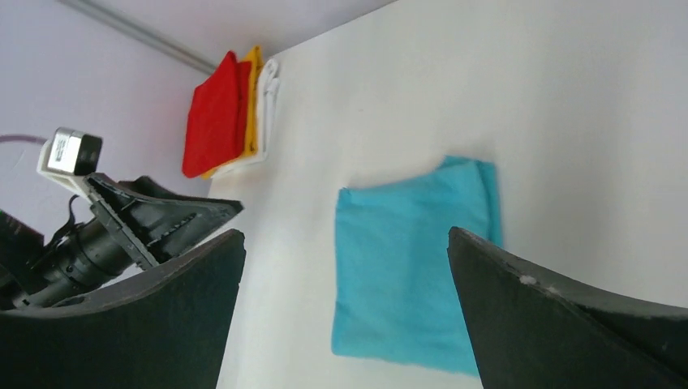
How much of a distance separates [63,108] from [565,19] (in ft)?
2.81

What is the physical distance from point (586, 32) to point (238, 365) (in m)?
0.66

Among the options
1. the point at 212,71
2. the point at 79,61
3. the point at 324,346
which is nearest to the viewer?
the point at 324,346

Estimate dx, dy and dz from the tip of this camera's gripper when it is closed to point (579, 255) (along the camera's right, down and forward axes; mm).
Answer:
(201, 34, 148)

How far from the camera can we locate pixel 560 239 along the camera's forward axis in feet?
1.02

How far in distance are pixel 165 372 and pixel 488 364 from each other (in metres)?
0.09

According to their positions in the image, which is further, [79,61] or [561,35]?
[79,61]

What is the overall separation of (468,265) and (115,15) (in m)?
0.93

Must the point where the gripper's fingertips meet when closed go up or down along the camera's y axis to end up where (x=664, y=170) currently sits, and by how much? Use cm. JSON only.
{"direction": "up", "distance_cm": 3.7}

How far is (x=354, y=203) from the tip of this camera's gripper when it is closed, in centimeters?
32.2

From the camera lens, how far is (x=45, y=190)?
2.196 ft

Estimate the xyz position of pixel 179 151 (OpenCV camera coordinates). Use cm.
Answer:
(-40.9, -10.8, 85.0)

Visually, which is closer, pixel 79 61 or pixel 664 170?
pixel 664 170

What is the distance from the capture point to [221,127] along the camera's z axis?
697 millimetres

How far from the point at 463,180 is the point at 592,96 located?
0.14 metres

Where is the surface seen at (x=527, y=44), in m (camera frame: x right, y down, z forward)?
(0.197, -0.164, 0.376)

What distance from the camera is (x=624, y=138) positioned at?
29.7cm

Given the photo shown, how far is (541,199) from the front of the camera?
12.98 inches

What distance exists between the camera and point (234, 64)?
683 mm

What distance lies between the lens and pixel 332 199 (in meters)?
0.53

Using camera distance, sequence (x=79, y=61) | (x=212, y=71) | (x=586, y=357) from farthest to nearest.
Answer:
(x=212, y=71) → (x=79, y=61) → (x=586, y=357)

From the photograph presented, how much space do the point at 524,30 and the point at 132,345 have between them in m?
0.45

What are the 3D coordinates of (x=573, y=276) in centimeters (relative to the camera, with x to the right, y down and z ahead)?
(19.5, 6.9, 29.8)

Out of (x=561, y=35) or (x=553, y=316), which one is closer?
(x=553, y=316)

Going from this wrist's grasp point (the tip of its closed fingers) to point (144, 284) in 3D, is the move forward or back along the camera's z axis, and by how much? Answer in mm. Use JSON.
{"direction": "back", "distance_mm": 63}

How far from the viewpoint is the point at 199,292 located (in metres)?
0.10

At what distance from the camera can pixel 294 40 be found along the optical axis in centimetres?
71.2
